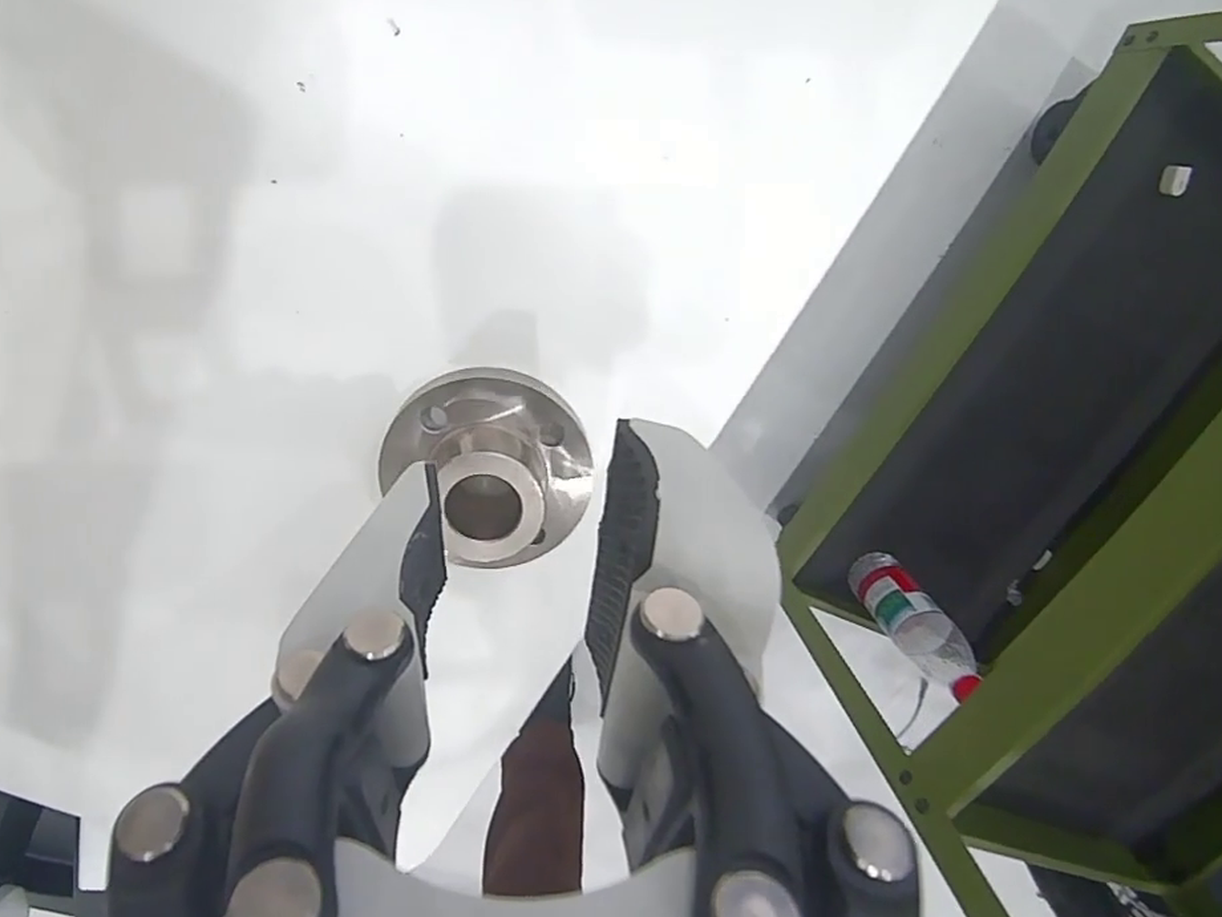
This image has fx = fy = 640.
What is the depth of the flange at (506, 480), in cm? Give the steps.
True size: about 5.4 cm
Edges: (417, 390), (565, 539)
Apparent size = sqrt((565 - 417)^2 + (539 - 390)^2) = 210 px
Distance = focal length * true size / apparent size = 640 * 5.4 / 210 = 16.5 cm
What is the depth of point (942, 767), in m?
0.48
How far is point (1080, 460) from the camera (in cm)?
71.5
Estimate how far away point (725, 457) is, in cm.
82.4
